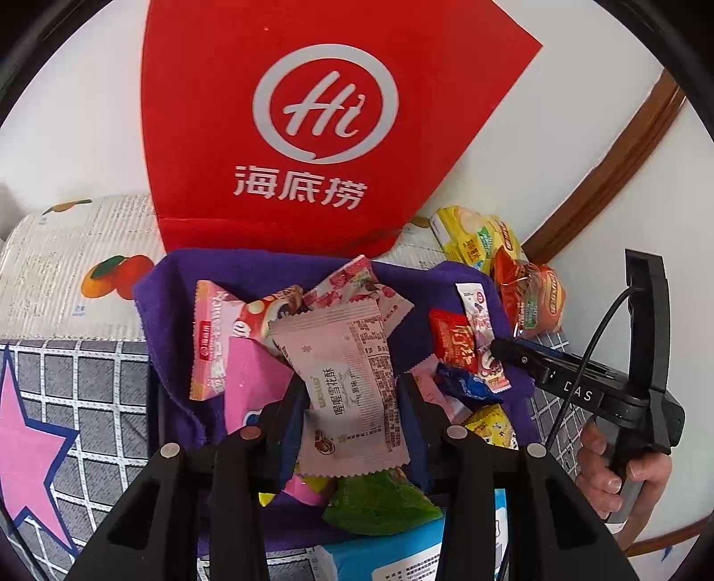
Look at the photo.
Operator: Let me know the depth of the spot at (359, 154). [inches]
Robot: about 6.4 inches
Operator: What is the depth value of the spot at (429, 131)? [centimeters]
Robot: about 15.1 centimeters
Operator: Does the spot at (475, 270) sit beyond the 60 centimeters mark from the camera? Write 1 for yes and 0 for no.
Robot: 0
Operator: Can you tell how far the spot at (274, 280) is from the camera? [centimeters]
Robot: about 21.1 centimeters
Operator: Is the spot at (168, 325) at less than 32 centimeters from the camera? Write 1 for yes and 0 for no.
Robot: 1
